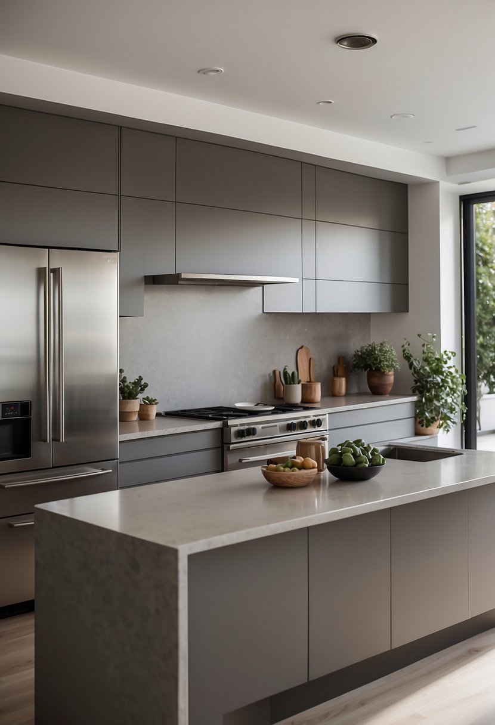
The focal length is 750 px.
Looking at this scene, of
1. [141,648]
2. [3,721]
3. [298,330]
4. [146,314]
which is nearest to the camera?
[141,648]

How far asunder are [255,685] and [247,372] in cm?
332

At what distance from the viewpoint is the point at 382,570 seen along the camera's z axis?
292cm

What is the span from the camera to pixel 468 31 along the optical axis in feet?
11.5

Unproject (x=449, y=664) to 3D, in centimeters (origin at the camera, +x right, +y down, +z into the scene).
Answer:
(86, 129, 321)

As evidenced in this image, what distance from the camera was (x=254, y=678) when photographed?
2.48 metres

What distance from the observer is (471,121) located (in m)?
5.09

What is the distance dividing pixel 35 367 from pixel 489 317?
4.20 metres

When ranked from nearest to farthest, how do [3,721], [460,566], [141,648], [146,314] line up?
[141,648], [3,721], [460,566], [146,314]

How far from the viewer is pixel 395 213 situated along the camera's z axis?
6.29 metres

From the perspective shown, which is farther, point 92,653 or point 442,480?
point 442,480

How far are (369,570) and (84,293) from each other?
2.03 m

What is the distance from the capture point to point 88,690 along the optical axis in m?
2.35

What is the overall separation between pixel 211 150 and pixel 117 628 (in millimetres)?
3340

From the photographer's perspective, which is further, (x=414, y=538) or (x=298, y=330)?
(x=298, y=330)

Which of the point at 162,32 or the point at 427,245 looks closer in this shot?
the point at 162,32

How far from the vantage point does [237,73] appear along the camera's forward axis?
4051mm

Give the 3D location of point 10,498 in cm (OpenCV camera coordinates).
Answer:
(-116, 67, 368)

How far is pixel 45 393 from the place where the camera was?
12.4 ft

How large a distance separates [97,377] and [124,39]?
167 cm

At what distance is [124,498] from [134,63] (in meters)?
2.34

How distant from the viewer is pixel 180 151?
4.62 meters

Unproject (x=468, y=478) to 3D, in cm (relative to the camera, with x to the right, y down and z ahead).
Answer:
(90, 47, 306)
